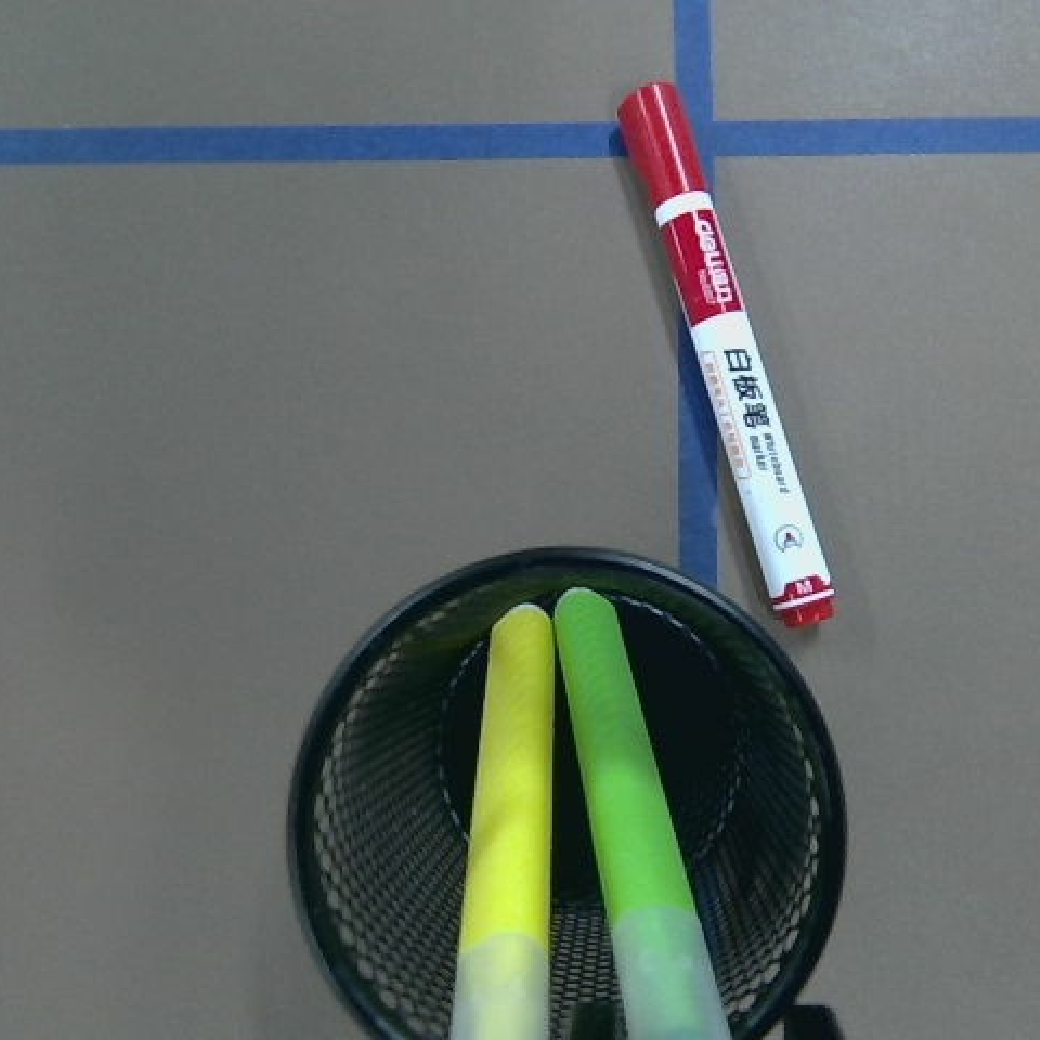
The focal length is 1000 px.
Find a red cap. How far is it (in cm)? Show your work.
Location: (653, 120)
Endpoints: (642, 87), (678, 194)
Size in pixels = √((678 − 642)² + (194 − 87)²) = 113 px
Real size ≈ 3.0 cm
Distance from the camera = focal length × real size ÷ size in pixels = 1000 × 3.0 ÷ 113 = 26.5 cm
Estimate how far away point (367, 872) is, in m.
0.182
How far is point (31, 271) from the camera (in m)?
0.269
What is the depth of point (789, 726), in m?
0.171
